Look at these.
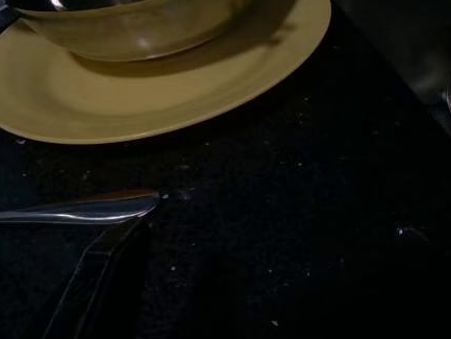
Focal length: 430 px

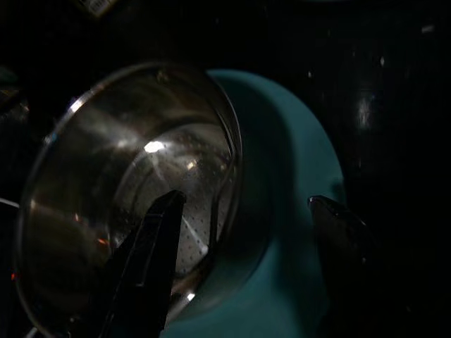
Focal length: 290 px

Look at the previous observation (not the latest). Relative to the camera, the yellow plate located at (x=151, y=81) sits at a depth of 24.5 cm.
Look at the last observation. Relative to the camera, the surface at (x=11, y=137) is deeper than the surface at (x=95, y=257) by 14.6 cm.
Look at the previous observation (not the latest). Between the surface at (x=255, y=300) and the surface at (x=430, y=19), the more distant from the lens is the surface at (x=430, y=19).
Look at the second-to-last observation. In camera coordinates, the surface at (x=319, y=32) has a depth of 22.8 cm.
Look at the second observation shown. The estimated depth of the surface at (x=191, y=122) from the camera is 17.2 cm.
